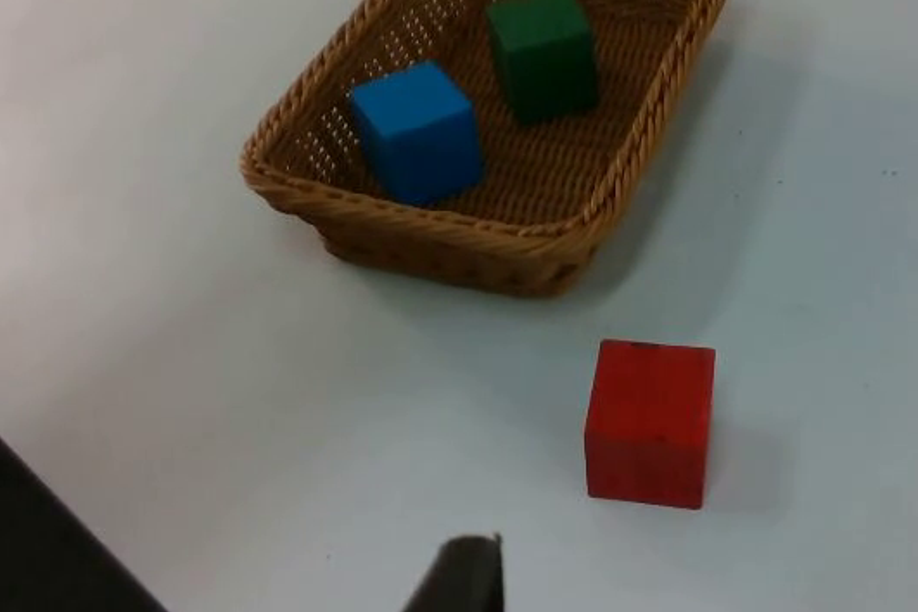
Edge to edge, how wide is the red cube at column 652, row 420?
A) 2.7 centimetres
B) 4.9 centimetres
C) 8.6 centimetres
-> B
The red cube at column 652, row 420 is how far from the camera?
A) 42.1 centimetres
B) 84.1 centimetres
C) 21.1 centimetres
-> A
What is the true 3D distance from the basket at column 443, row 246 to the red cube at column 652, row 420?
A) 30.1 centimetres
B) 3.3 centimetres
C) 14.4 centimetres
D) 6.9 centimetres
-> C
